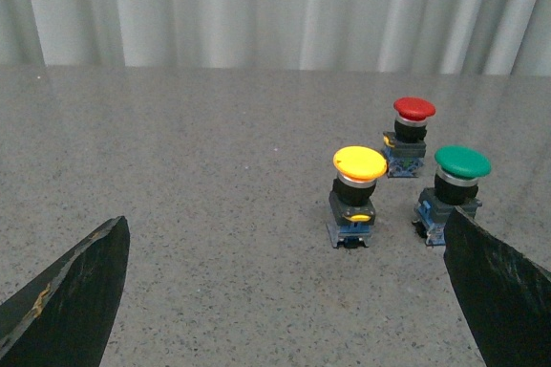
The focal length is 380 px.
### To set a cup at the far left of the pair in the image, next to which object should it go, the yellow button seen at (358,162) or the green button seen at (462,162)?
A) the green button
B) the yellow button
B) the yellow button

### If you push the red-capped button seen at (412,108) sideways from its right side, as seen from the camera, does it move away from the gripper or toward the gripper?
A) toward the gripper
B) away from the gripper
A) toward the gripper

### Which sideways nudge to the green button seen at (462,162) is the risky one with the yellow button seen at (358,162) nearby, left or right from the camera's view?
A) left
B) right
A) left

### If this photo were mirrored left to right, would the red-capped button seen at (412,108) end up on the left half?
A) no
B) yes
B) yes

